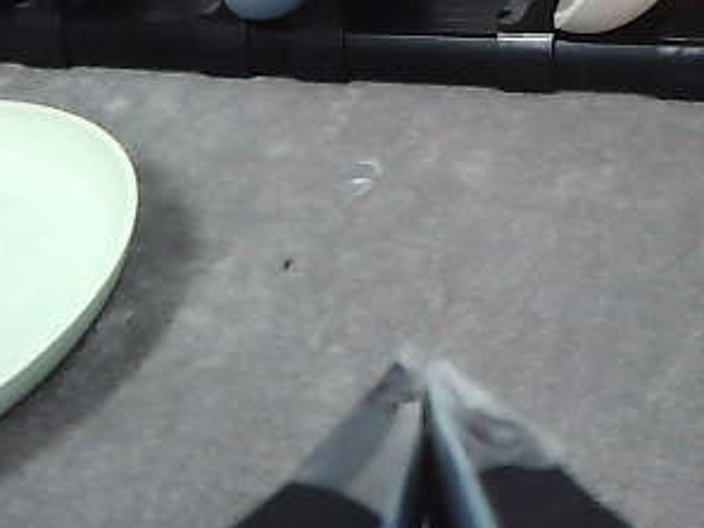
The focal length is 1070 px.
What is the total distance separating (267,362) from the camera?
319 mm

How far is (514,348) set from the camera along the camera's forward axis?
30.5cm

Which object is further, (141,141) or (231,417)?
(141,141)

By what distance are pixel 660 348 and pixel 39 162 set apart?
0.233 meters

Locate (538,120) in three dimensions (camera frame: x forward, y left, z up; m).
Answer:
(0.395, -0.070, 0.054)

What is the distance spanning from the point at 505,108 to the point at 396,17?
8.6 cm

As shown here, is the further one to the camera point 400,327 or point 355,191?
point 355,191

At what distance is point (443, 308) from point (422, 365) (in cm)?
2.3

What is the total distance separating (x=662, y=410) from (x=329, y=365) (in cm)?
9.4

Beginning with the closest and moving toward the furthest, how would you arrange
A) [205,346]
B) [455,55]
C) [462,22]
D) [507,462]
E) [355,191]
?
[507,462], [205,346], [355,191], [455,55], [462,22]

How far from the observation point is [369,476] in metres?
0.100

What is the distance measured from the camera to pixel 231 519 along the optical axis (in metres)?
0.277

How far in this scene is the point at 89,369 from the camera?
32.9 centimetres

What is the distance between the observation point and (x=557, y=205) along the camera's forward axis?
0.352m

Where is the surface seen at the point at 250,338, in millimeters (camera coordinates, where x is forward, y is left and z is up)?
(328, 30, -22)

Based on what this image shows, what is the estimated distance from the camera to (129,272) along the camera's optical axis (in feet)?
1.195

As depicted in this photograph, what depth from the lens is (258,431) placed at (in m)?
0.299

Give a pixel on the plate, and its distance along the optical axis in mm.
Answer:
(5, 217), 390 mm
